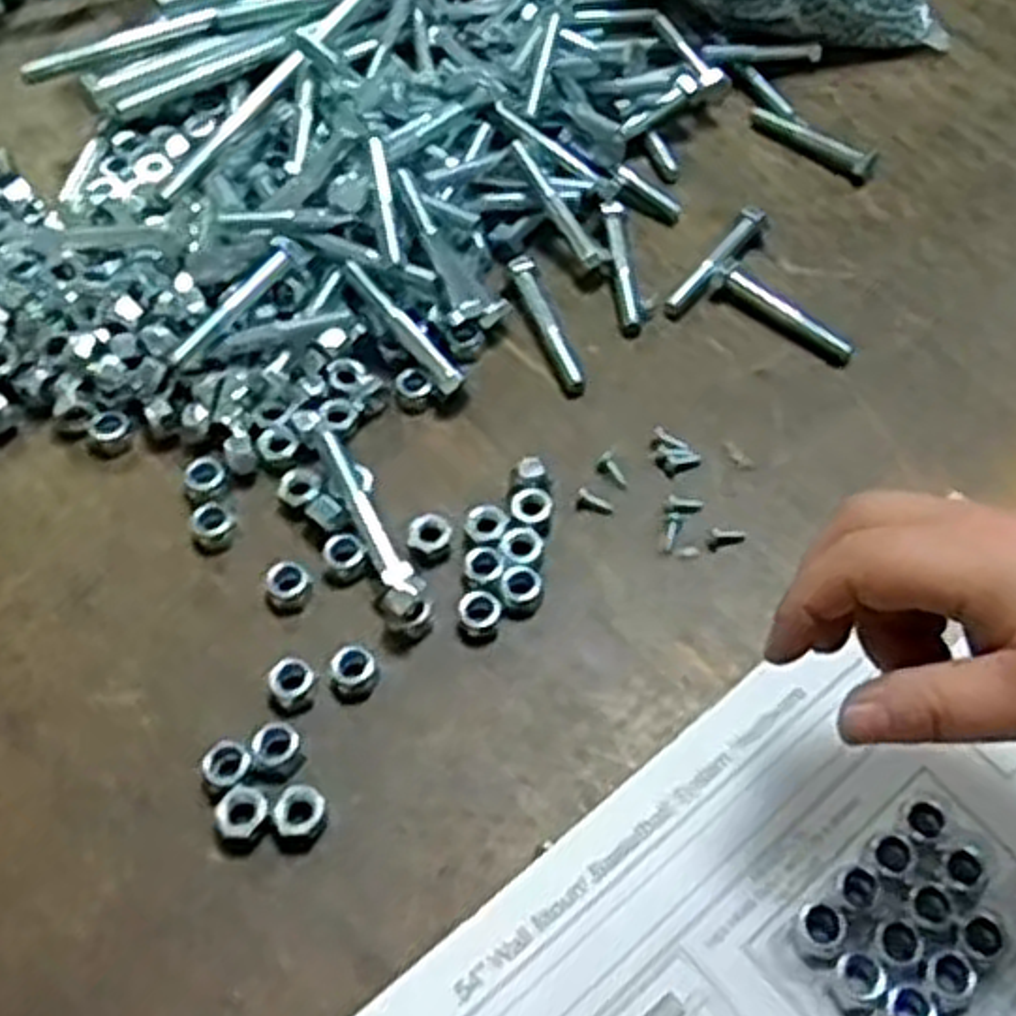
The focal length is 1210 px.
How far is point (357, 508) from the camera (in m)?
0.448
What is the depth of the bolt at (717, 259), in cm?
56.1
